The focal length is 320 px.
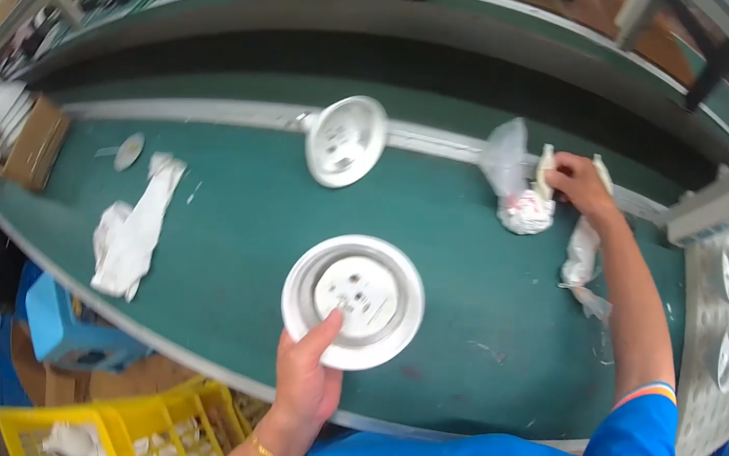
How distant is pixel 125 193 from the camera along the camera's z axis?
44.5cm

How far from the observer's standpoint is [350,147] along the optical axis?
42.4 centimetres

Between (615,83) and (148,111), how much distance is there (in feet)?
3.28

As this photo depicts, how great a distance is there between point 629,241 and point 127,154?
2.601 ft

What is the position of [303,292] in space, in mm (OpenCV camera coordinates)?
(-56, 59, 283)

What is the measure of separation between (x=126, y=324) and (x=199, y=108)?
391mm

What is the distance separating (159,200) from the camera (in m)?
0.44

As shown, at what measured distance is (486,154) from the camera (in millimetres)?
369

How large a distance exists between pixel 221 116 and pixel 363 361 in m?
0.44

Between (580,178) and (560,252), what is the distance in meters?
0.11

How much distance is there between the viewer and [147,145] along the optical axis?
47.5cm

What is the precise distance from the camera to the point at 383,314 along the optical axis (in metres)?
0.29

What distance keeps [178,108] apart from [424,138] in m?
0.44

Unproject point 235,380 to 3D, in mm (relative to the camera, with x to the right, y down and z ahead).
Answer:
(-177, 211, 373)

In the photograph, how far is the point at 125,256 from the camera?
0.40m

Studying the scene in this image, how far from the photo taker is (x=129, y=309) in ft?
1.29

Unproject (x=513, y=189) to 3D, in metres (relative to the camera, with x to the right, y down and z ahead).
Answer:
(0.179, -0.047, 0.348)

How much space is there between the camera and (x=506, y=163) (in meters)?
0.35
